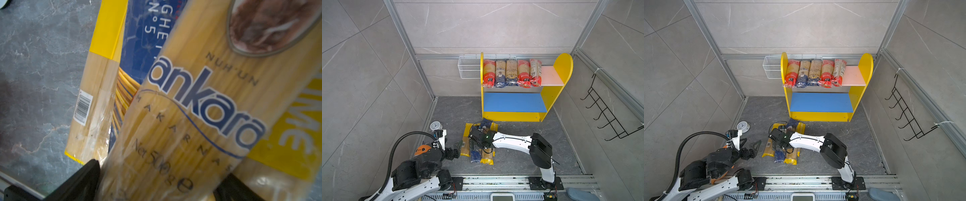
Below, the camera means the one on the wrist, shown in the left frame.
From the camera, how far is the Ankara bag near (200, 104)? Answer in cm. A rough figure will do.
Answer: ~6 cm.
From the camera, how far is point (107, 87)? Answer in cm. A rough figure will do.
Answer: ~13 cm.
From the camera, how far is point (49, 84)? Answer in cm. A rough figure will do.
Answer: ~19 cm.
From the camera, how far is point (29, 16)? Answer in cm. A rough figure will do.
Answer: ~19 cm.
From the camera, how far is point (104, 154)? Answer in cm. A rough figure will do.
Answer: ~14 cm.
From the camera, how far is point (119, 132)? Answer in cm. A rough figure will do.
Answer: ~8 cm.
